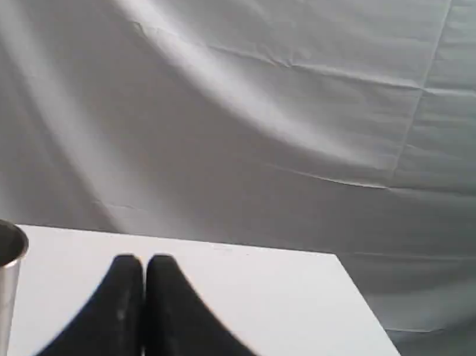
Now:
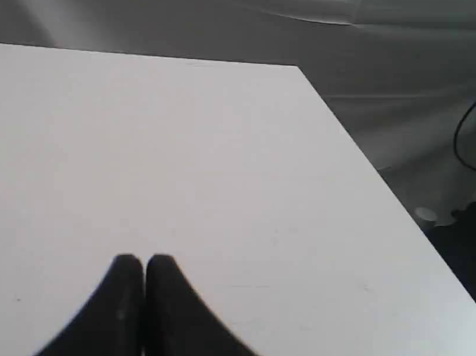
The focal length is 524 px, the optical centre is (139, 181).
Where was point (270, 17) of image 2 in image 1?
[305, 181]
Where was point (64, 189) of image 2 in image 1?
out of view
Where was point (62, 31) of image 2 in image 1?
[105, 190]
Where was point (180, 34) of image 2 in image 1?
[217, 195]
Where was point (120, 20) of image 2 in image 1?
[160, 182]
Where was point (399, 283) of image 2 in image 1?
out of view
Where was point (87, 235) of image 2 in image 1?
out of view
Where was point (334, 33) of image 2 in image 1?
[370, 197]
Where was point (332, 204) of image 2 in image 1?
out of view
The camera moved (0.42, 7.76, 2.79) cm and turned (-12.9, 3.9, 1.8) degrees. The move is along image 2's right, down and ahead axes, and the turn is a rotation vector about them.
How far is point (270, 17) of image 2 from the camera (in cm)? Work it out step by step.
Match in image 1: (305, 181)
Lens distortion: small
With the camera's turn undone = (305, 181) rotated by (12.9, -3.9, -1.8) degrees = (268, 57)
Disparity in y = 57 - 17 = 40 px
Pixels from centre = 57 - 181 = -124 px
Depth = (focal length * move down - pixels from centre * move ahead) / disparity = (524 * 7.76 - (-124) * 2.79) / 40 = (4066.24 - (-345.96)) / 40 = 4412.2 / 40 = 110.3 cm
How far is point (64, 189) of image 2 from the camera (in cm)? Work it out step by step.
Match in image 1: out of view, so can't triangulate
Depth ~ 42.9 cm
